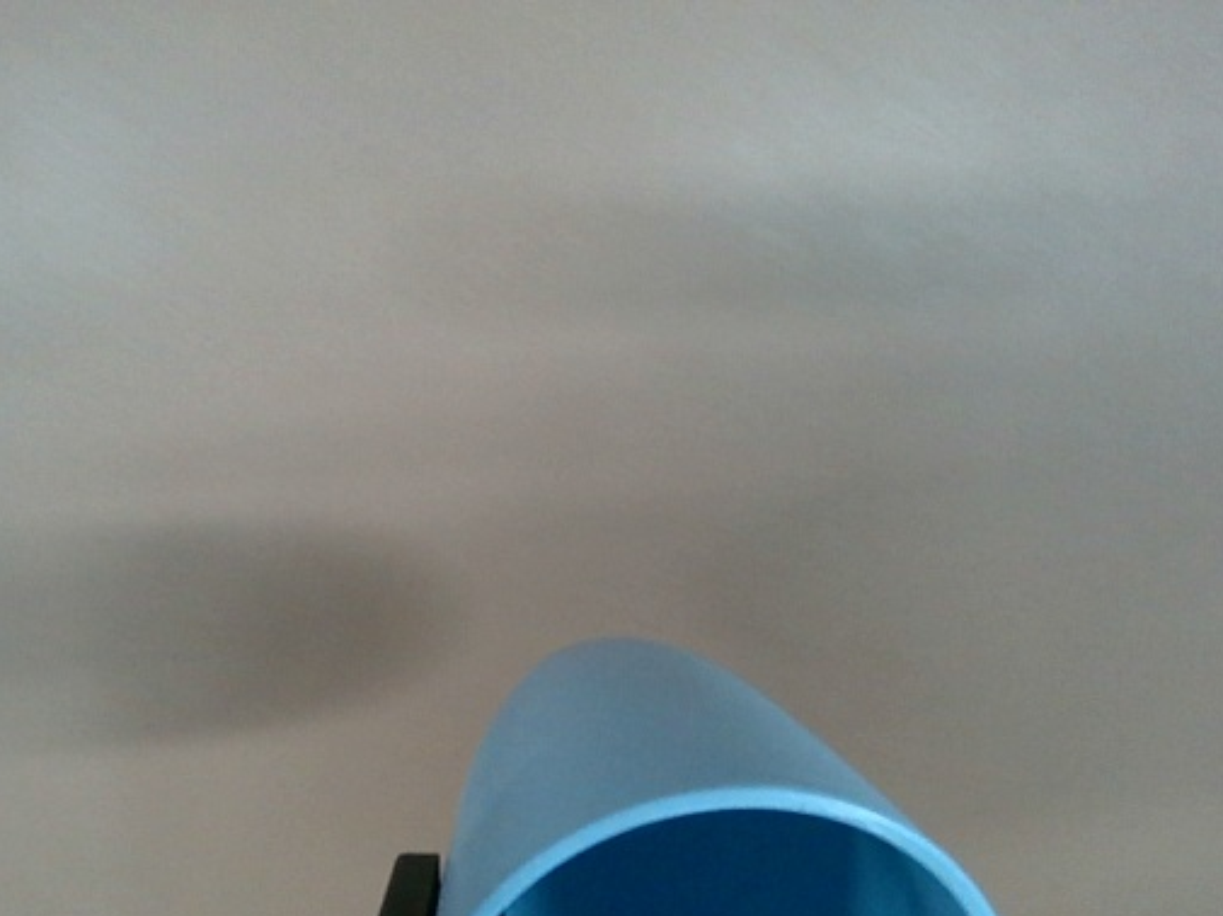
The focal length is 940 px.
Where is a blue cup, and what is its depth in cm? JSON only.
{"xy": [742, 897], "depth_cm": 19.7}
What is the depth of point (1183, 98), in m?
0.288
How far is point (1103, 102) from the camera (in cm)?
28.5
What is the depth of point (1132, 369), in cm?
31.9
